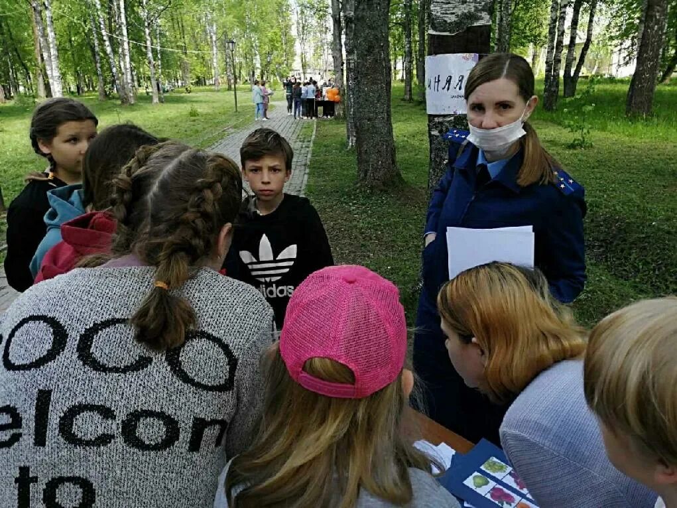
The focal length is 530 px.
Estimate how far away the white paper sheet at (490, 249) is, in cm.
214.3
